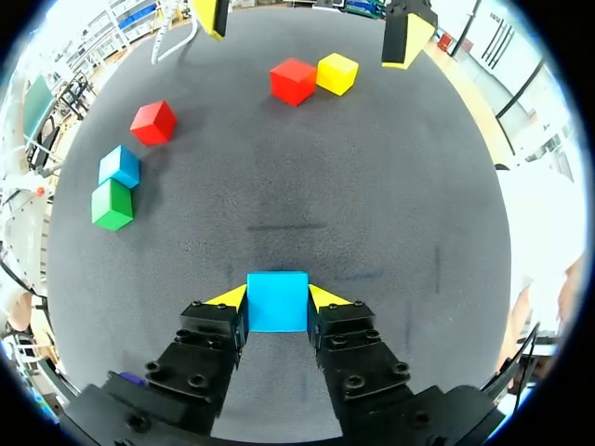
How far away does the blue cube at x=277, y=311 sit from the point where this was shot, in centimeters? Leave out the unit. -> 9.0
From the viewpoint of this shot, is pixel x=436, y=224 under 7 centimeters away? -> no
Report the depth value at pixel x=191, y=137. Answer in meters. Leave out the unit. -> 0.151
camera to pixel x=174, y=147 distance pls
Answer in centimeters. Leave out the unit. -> 14.9
